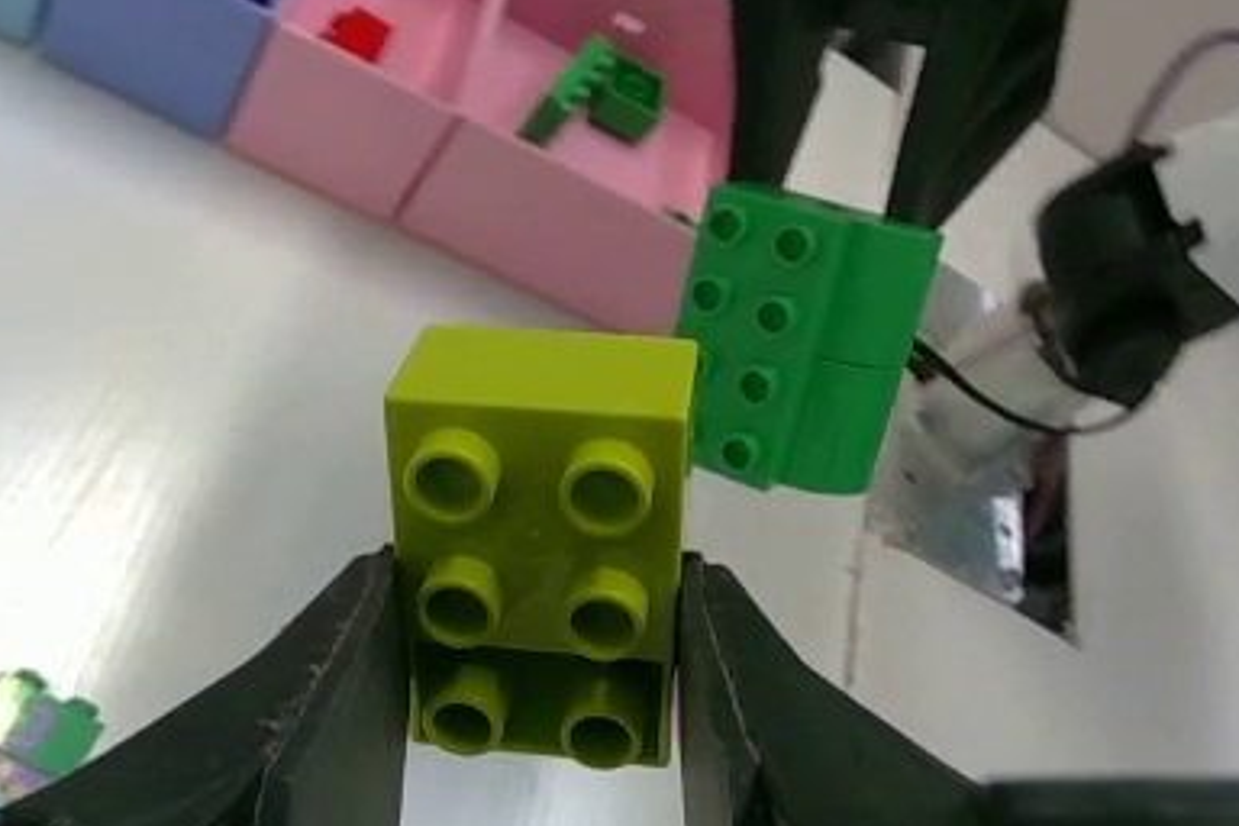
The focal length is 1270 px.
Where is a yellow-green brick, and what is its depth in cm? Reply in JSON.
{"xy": [537, 440], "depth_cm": 13.0}
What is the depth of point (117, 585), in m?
0.40
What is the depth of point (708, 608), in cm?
12.5
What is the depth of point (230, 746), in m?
0.09
